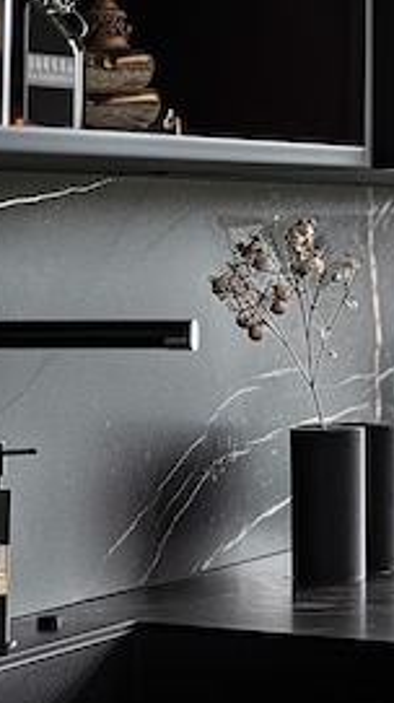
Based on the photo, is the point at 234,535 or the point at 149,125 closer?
the point at 149,125

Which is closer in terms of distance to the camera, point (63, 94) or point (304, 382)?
point (63, 94)

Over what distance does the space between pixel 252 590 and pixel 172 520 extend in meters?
0.15

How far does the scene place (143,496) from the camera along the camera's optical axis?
2874 mm

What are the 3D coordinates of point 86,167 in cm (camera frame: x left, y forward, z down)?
(12, 255, -20)

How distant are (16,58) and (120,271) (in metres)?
0.64

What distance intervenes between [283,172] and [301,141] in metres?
0.05

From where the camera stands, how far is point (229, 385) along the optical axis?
3.05 metres

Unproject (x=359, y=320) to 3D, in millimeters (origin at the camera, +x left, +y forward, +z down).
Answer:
(-224, 3313, -43)

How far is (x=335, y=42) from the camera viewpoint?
2.66 m

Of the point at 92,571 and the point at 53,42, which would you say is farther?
the point at 92,571

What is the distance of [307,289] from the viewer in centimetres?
320

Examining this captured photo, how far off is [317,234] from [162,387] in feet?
1.30

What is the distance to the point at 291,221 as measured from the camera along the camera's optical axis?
317 centimetres

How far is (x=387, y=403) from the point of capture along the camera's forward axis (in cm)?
340

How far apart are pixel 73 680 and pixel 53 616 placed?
0.16 m

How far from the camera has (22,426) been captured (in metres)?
2.64

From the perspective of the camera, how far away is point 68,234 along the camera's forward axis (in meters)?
2.71

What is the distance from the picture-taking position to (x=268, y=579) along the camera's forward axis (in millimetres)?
2943

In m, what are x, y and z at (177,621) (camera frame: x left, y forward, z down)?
(0.02, 2.62, 0.29)

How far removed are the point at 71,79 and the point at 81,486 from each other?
0.62 m
